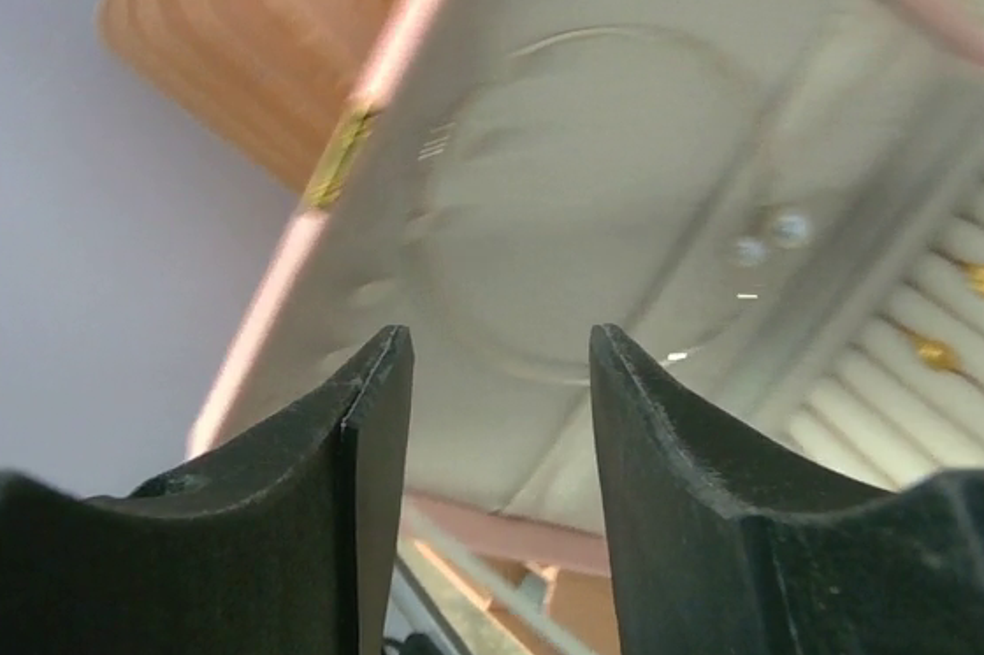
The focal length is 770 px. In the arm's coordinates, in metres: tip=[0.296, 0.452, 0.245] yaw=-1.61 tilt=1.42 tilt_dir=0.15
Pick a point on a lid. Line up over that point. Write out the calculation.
Lid: at (672, 116)
Where the gripper would land: (899, 446)
Gap right in the image: about -0.004 m
Gap up in the image: about 0.087 m
Image right, in the arm's axes = (cos(yaw), sin(yaw)) = (cos(-1.61), sin(-1.61)) = (-0.039, -0.999)
Image up, in the arm's axes = (-sin(yaw), cos(yaw)) = (0.999, -0.039)
Move = gap right * image right + gap up * image up = -0.004 * (-0.039, -0.999) + 0.087 * (0.999, -0.039) = (0.087, 0.001) m
Target = tip + move = (0.296, 0.452) + (0.087, 0.001) = (0.383, 0.453) m
Length of the move = sqrt(0.087^2 + 0.001^2) = 0.087 m
Already lined up (within 0.02 m)? 0.087 >= 0.02, so no
